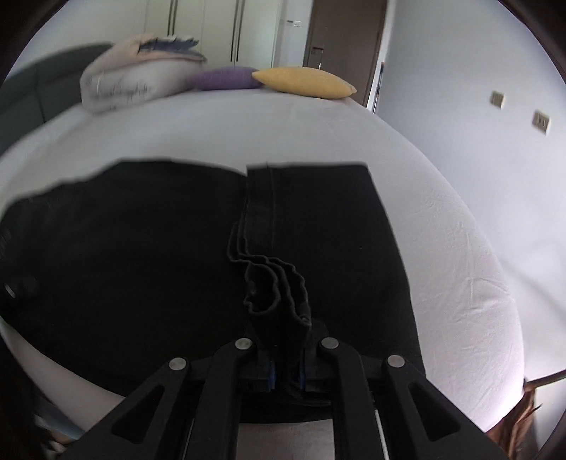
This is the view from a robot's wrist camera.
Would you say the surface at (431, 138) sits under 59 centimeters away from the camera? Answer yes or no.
No.
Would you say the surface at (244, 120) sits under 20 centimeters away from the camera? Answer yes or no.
No.
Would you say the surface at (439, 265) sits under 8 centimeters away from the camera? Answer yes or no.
No.
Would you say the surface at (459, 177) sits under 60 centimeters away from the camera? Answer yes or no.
No.
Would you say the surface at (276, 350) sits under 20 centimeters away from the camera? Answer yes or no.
Yes.
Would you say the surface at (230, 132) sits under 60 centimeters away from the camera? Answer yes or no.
Yes.
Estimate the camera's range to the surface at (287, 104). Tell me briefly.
59.8 centimeters from the camera.
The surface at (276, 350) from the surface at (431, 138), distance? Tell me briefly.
It's about 209.8 centimeters.
